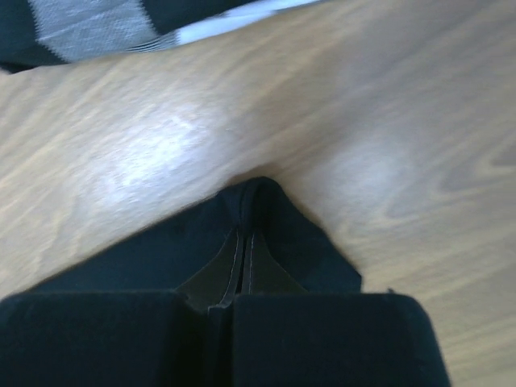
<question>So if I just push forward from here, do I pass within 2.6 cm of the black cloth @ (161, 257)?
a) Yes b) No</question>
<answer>b) No</answer>
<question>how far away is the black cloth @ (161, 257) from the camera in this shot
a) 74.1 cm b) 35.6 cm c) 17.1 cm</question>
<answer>c) 17.1 cm</answer>
